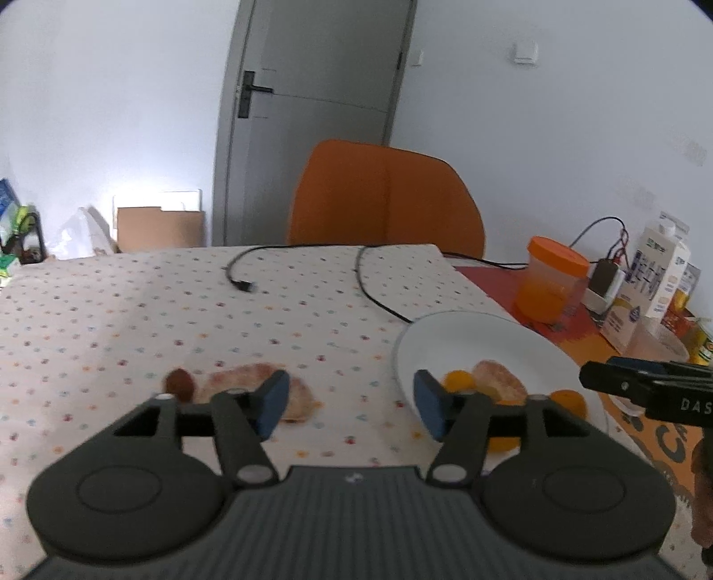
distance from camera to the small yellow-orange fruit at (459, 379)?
0.26 metres
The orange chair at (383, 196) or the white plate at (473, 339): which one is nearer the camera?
the white plate
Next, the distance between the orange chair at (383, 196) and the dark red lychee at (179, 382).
0.63 metres
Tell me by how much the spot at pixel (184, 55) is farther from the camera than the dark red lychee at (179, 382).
0.84 metres
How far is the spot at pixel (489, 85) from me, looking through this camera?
0.97 metres
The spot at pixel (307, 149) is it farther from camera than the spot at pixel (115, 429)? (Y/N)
Y
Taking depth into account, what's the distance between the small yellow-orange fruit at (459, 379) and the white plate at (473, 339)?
0.07 metres
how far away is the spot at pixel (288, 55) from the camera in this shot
1.22 metres
